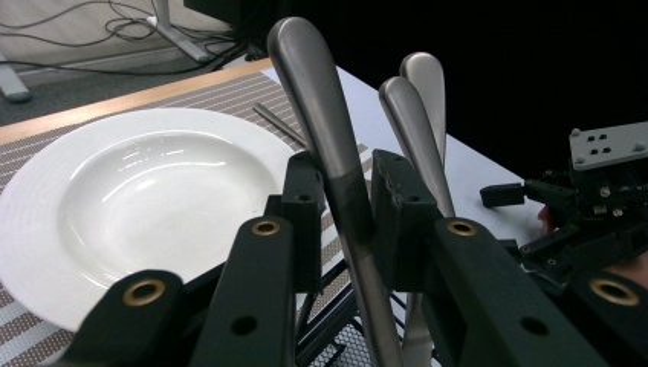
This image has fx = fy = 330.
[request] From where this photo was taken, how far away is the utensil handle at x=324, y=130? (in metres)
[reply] Depth: 0.094 m.
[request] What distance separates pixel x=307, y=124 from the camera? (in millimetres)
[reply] I'd estimate 94 mm.
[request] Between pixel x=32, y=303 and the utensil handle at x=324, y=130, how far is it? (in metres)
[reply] Somewhere around 0.189 m.
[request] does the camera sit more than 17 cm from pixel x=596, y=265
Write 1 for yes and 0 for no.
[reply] 1
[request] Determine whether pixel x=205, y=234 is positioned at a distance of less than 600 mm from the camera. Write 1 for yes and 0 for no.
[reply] 1
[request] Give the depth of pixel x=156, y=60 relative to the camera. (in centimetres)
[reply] That's 162.6 cm.
